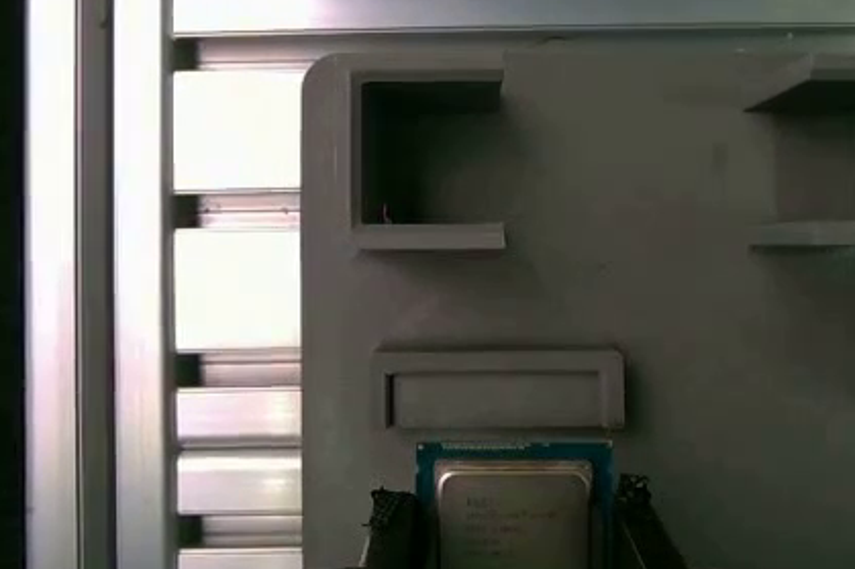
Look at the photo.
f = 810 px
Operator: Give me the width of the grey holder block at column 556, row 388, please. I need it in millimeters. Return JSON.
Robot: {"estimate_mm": 17}
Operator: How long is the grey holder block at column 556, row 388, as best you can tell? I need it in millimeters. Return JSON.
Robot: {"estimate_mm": 57}
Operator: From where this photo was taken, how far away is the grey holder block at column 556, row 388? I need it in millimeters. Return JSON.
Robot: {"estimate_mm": 185}
